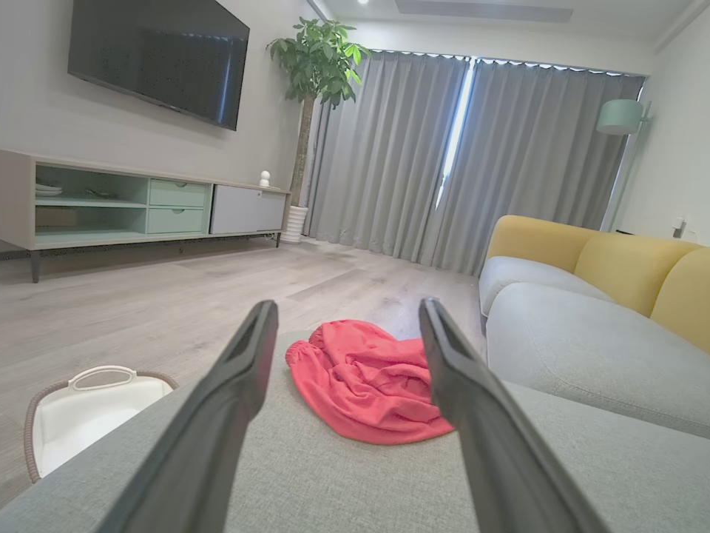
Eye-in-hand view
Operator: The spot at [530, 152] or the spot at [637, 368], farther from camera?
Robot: The spot at [530, 152] is further.
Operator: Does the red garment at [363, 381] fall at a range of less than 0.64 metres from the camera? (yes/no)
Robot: Yes
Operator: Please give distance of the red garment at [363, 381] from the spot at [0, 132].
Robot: roughly 1.96 metres
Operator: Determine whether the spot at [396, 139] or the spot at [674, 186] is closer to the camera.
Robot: The spot at [674, 186] is the nearer one.
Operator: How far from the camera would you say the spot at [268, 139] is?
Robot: Around 3.21 metres.
